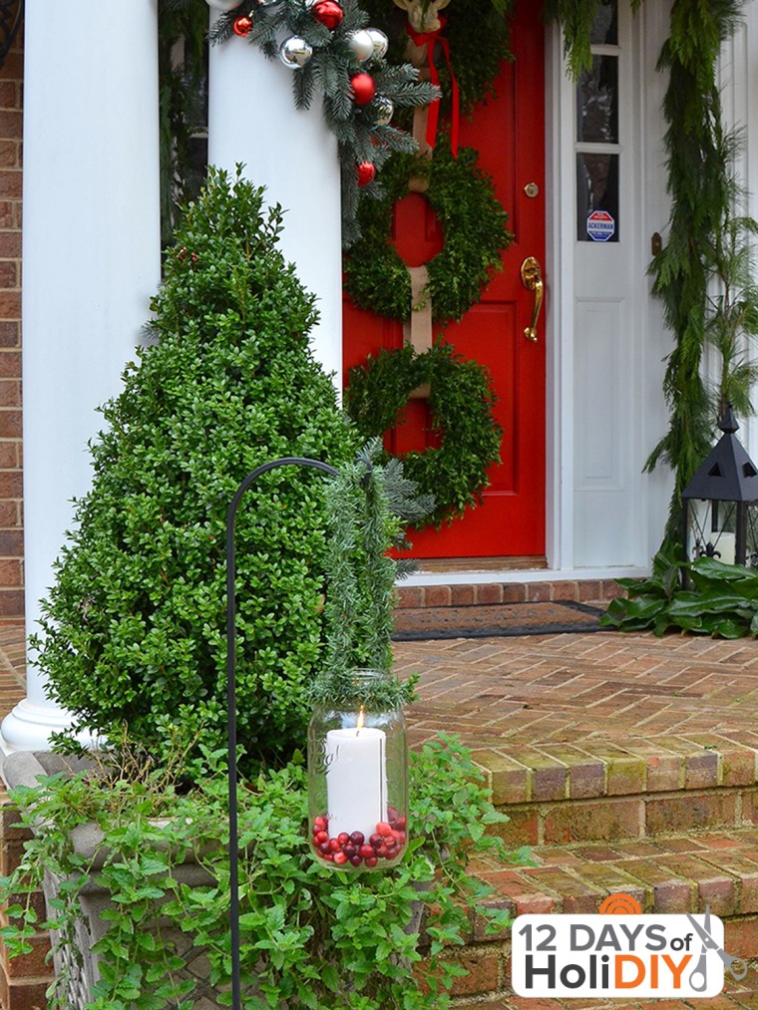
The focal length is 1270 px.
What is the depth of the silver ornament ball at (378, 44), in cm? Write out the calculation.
Opposite edges: (371, 27), (377, 61)
Actual span ≈ 6.9 cm
Apparent span = √((377 − 371)² + (61 − 27)²) = 35 px
Depth = focal length × actual span ÷ apparent span = 1270 × 6.9 ÷ 35 = 250.4 cm
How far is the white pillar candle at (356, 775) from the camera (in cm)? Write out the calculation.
Opposite edges: (363, 727), (365, 838)
Actual span ≈ 14.7 cm
Apparent span = √((365 − 363)² + (838 − 727)²) = 111 px
Depth = focal length × actual span ÷ apparent span = 1270 × 14.7 ÷ 111 = 168.2 cm
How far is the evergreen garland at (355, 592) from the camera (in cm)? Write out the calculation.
Opposite edges: (374, 440), (360, 705)
Actual span ≈ 36.9 cm
Apparent span = √((374 − 360)² + (705 − 440)²) = 265 px
Depth = focal length × actual span ÷ apparent span = 1270 × 36.9 ÷ 265 = 176.8 cm
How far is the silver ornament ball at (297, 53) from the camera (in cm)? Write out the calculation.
Opposite edges: (294, 35), (294, 70)
Actual span ≈ 6.7 cm
Apparent span = 70 − 35 = 35 px
Depth = focal length × actual span ÷ apparent span = 1270 × 6.7 ÷ 35 = 243.1 cm
